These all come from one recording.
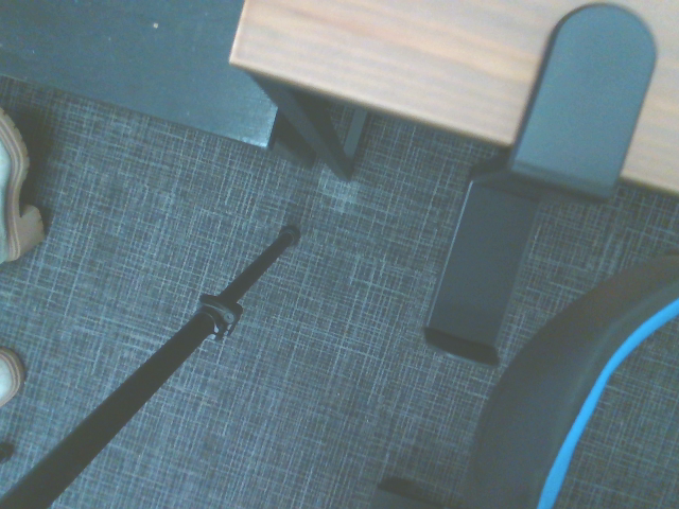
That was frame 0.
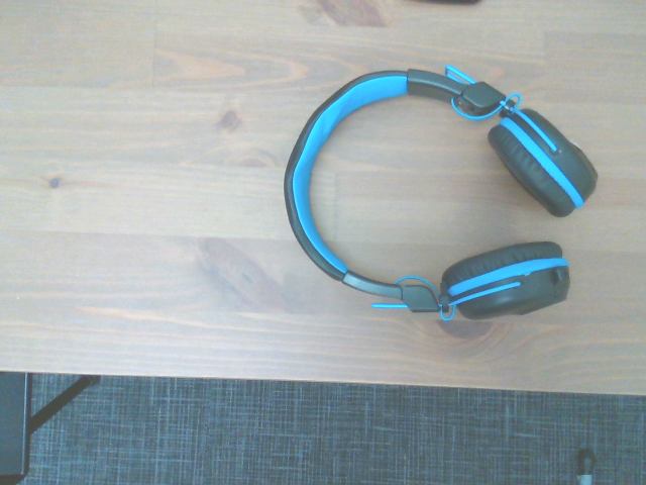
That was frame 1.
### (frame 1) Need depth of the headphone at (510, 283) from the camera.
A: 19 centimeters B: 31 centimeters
B: 31 centimeters

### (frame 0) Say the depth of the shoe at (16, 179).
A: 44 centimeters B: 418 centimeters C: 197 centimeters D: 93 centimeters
D: 93 centimeters

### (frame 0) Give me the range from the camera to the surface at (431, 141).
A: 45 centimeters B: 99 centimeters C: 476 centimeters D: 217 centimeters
B: 99 centimeters

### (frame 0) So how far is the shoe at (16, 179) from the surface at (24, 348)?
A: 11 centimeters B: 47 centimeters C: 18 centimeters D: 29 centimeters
D: 29 centimeters

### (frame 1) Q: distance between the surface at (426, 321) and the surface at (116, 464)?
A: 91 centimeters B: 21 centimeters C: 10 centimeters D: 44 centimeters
A: 91 centimeters

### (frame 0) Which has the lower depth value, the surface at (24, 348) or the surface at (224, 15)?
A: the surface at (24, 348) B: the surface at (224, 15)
B: the surface at (224, 15)

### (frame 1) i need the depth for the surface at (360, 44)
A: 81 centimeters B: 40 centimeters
B: 40 centimeters

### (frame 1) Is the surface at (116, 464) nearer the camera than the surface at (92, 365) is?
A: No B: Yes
A: No

